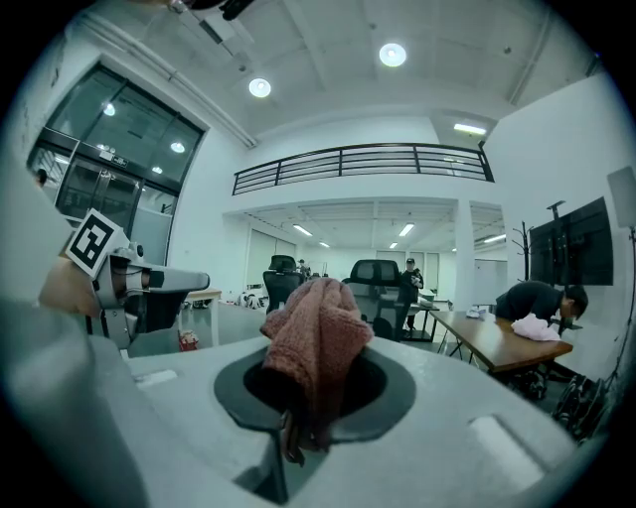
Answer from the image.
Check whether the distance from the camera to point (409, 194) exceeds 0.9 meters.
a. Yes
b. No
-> a.
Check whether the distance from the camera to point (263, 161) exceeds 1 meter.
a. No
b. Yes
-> b.
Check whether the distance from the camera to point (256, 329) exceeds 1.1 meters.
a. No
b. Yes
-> b.
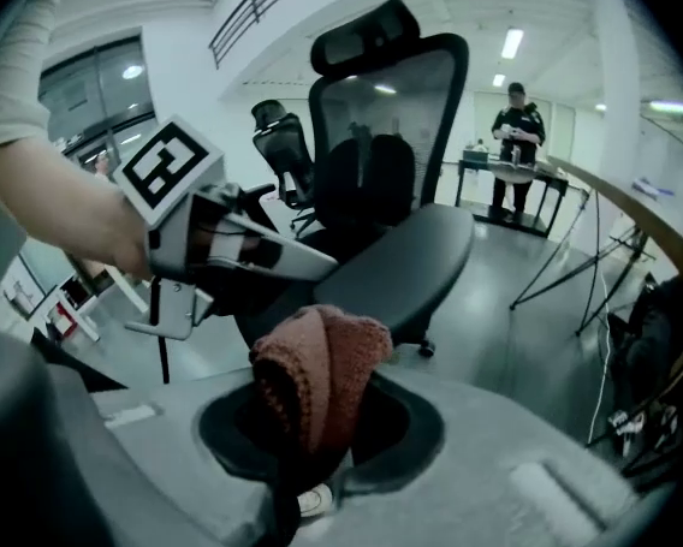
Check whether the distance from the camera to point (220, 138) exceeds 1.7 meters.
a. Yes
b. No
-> a.
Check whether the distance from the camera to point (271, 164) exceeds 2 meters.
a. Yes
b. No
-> b.
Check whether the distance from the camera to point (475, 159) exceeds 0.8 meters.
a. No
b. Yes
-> b.
